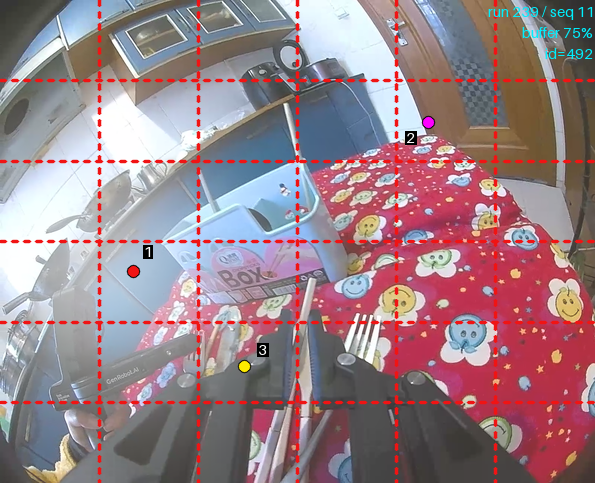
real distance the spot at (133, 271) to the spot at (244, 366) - 738 millimetres.
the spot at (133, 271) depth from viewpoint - 599 millimetres.
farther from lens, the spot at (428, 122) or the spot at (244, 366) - The spot at (428, 122).
